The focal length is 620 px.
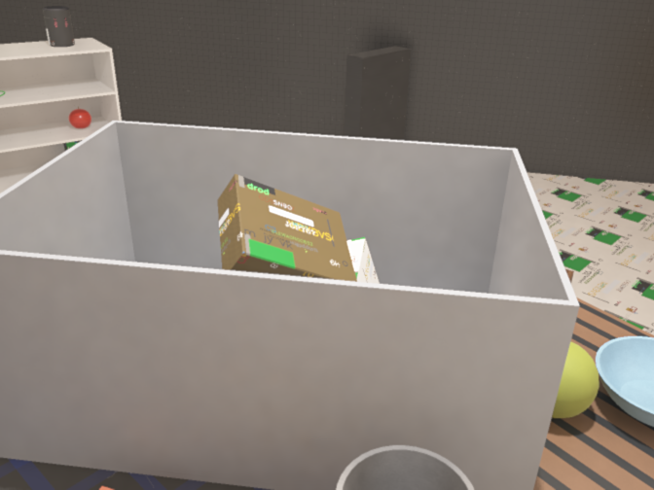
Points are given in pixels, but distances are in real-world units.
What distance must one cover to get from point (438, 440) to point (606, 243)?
7.002 feet

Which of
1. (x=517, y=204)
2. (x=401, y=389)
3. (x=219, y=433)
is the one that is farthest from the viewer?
(x=517, y=204)

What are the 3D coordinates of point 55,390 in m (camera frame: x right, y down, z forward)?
(-0.177, 0.095, 0.414)

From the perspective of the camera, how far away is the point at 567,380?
463mm

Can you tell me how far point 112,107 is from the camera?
2.046m

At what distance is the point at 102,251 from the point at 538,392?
0.416m

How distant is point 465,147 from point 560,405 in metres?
0.236

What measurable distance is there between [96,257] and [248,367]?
268mm

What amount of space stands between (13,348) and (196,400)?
0.120 m

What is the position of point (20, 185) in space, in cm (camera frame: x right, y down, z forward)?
(-22.2, -4.4, 46.0)

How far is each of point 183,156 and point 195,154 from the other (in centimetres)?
1.2

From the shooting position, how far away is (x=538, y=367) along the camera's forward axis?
13.92 inches

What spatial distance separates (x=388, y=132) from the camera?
276.3 centimetres

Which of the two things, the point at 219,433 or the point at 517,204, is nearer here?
the point at 219,433

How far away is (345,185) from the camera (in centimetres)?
59.4

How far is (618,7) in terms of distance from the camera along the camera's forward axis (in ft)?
8.288

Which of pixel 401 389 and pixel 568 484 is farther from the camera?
pixel 568 484

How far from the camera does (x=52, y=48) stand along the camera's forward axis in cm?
190.1

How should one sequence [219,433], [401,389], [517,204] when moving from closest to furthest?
[401,389], [219,433], [517,204]

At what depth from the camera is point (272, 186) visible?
1.986 feet

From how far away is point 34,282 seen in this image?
0.375 m

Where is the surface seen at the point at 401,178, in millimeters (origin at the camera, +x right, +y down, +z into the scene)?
(70, -63, 583)
